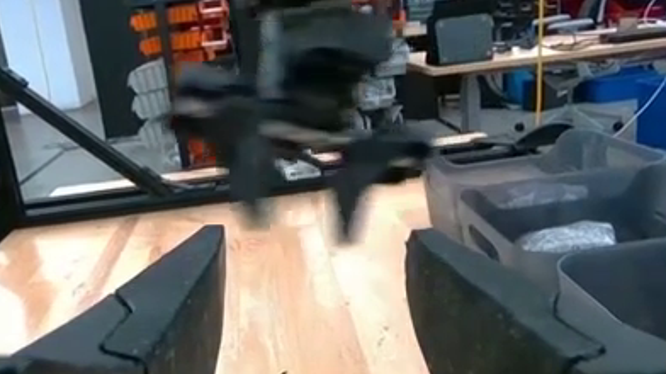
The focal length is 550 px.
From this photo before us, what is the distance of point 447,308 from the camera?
0.087 metres

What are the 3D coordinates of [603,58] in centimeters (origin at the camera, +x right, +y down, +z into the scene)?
(108.1, -52.4, 234.0)

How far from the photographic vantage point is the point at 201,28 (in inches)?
95.57

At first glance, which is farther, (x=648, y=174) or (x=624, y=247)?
(x=648, y=174)

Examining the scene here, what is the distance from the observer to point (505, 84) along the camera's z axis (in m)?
4.301

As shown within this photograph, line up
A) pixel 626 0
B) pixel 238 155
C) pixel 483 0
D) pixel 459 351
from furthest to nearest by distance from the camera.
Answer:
pixel 626 0
pixel 483 0
pixel 238 155
pixel 459 351

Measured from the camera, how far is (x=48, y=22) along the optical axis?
435.8 centimetres

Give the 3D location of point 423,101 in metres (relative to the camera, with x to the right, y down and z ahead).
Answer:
(0.605, -0.593, 3.842)

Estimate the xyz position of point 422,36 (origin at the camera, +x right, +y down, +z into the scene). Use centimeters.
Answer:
(38.9, -67.6, 248.8)

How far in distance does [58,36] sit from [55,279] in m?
4.588

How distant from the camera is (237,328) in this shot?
0.454 metres

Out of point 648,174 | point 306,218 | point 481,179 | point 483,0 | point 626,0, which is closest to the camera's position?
point 648,174

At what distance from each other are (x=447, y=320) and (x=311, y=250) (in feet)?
1.647

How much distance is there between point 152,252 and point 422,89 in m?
3.386

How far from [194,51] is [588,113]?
263.4 centimetres

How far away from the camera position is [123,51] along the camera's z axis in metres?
3.429

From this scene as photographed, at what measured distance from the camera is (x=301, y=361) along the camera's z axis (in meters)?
0.413

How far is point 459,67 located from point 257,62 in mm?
2005

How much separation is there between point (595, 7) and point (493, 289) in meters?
4.030

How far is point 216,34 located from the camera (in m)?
2.430

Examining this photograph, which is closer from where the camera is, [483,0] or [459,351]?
[459,351]

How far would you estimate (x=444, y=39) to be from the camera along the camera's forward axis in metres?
2.240
